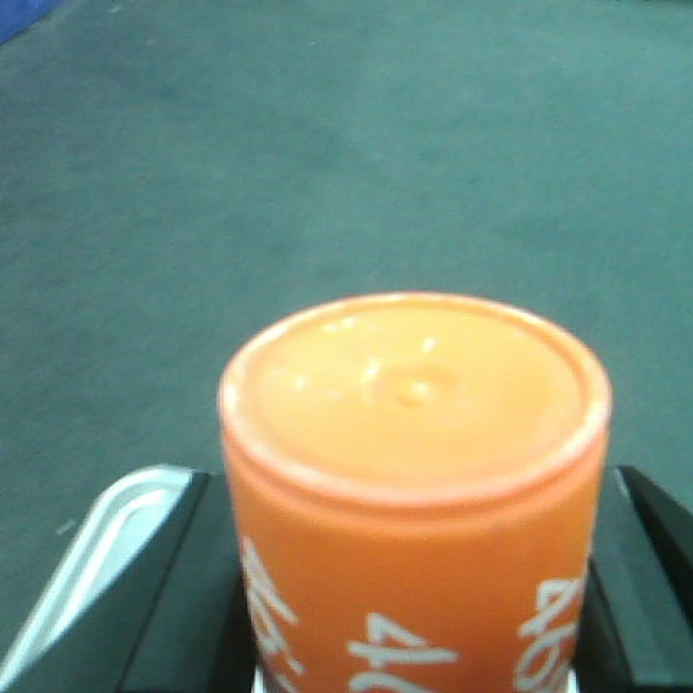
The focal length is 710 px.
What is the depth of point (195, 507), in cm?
9.5
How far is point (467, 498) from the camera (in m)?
0.068
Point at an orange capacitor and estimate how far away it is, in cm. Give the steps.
Position in the image: (415, 436)
Opposite edges: (231, 493), (596, 493)
Span in pixels = 596 - 231 = 365 px
True span: about 3.9 cm
Distance from the camera = focal length * true span / span in pixels = 710 * 3.9 / 365 = 7.6 cm
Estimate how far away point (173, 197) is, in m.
0.402
